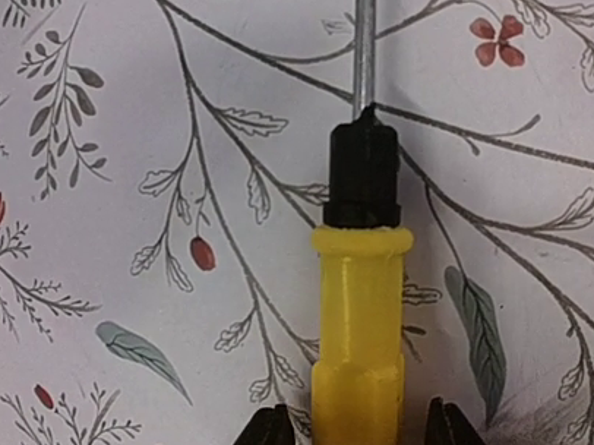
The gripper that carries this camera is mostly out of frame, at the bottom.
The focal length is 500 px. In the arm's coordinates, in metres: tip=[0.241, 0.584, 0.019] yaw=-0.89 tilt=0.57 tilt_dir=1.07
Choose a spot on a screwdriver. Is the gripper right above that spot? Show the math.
Screwdriver: pixel (362, 242)
Where the gripper would land: (356, 428)
Gap right in the picture: about 0.005 m
Gap up in the picture: about 0.040 m
Picture right, in the arm's axes = (cos(yaw), sin(yaw)) = (cos(-0.89), sin(-0.89)) = (0.629, -0.777)
Picture up, in the arm's axes = (-sin(yaw), cos(yaw)) = (0.777, 0.629)
Move = gap right * picture right + gap up * picture up = 0.005 * (0.629, -0.777) + 0.040 * (0.777, 0.629) = (0.034, 0.021) m
Target = tip + move = (0.241, 0.584) + (0.034, 0.021) = (0.275, 0.605) m
Distance to move = sqrt(0.034^2 + 0.021^2) = 0.040 m
Lined up (within 0.02 m)? 0.040 >= 0.02, so no
